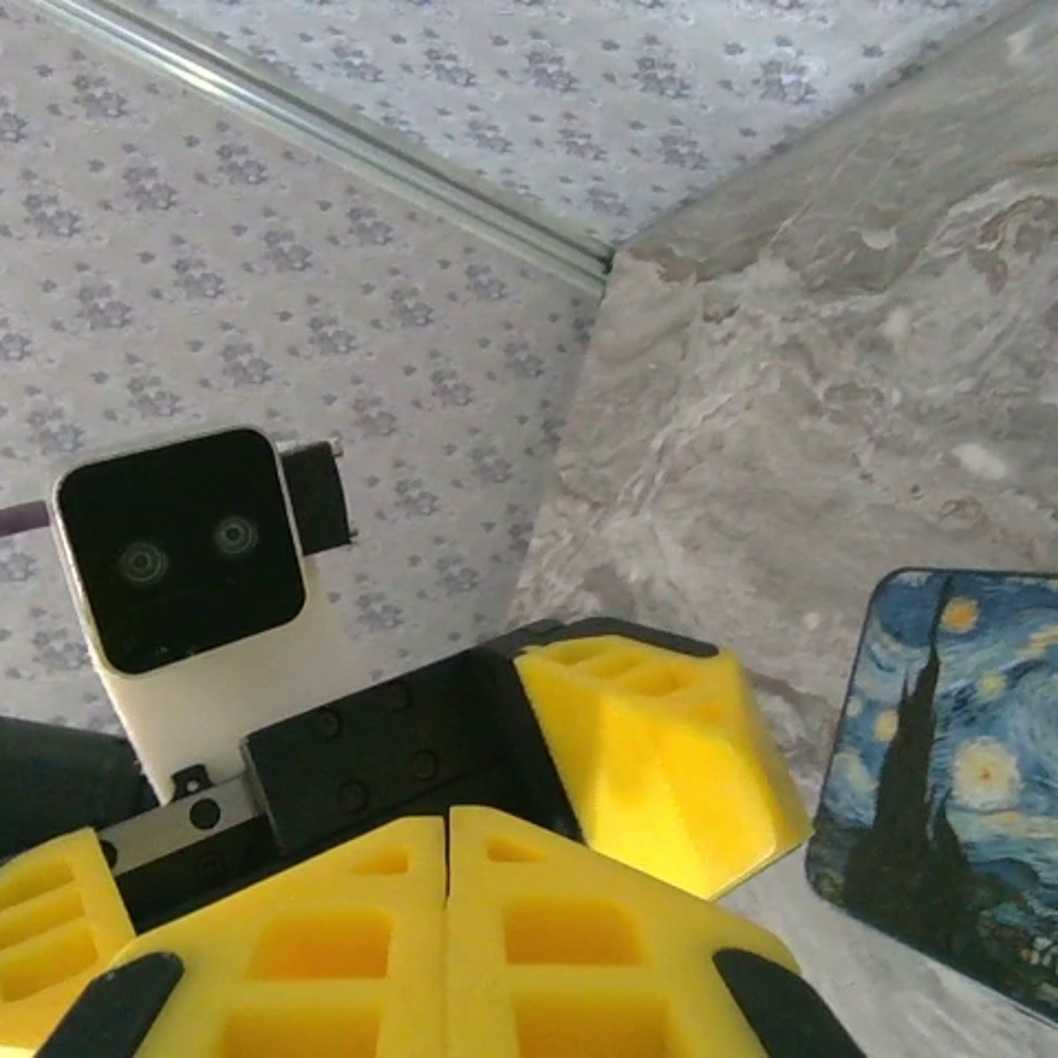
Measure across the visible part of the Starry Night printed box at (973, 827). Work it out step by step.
True size ≈ 12.9 cm
Opposite edges: (973, 571), (973, 977)
Size in pixels = 977 - 571 = 406 px
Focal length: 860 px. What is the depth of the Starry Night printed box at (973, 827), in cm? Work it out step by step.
Depth = focal length * true size / size in pixels = 860 * 12.9 / 406 = 27.3 cm
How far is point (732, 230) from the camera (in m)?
0.66
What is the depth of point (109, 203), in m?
0.75
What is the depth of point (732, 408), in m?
0.58
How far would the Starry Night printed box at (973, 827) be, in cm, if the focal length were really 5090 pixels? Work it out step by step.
Depth = focal length * true size / size in pixels = 5090 * 12.9 / 406 = 161.7 cm
